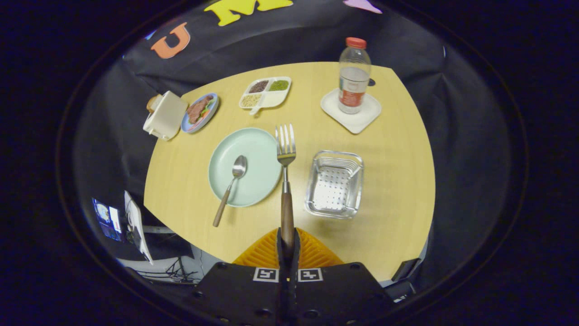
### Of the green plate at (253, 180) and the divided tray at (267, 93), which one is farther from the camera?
The divided tray.

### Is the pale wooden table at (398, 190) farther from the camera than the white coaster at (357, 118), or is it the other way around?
The white coaster.

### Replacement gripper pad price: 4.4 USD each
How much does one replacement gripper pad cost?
One replacement gripper pad costs 4.4 USD.

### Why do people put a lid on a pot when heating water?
A lid traps heat and steam, so the water boils sooner.

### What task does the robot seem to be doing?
Setting or clearing a table

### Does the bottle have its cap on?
Yes, it does.

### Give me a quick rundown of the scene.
A gripper is holding a fork over a pale wooden table set with a mint plate, a spoon, a clear ridged container and a divided dish. A red-capped bottle sits on a white dish, and a cream toaster and a plate of food are off to the left. Dark fabric surrounds the table, with colorful letters at the top.

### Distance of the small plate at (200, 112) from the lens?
438 mm.

